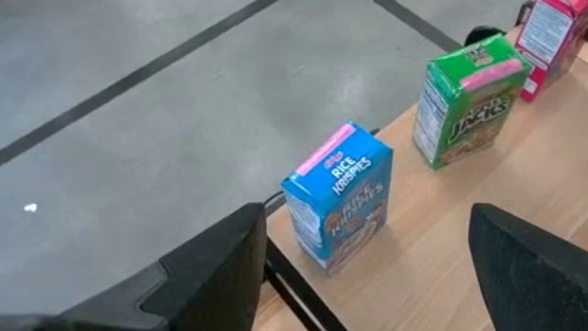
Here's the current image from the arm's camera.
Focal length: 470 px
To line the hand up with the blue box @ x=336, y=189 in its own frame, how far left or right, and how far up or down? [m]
left by 0.008 meters, down by 0.079 meters
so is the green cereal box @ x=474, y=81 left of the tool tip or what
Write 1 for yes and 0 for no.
0
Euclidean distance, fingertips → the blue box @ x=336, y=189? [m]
0.202 meters
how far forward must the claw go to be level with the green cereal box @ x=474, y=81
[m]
0.260 meters
